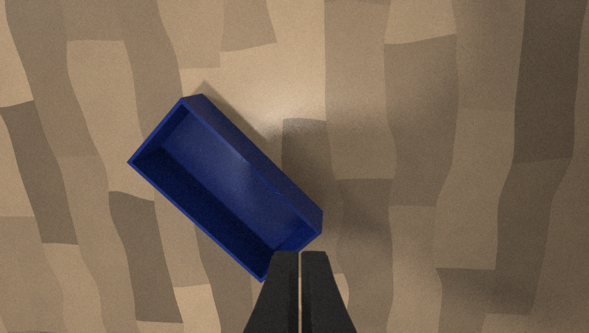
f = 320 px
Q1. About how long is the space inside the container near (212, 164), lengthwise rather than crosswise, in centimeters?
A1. 7.1

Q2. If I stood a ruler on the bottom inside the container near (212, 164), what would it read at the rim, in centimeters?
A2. 1.9

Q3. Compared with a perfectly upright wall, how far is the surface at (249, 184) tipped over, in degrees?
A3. 90

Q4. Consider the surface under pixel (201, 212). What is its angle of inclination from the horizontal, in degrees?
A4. 90

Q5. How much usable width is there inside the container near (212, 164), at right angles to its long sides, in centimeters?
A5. 3.3

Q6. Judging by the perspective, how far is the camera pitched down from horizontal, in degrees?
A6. 72

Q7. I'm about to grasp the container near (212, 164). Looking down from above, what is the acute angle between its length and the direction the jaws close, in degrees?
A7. 45

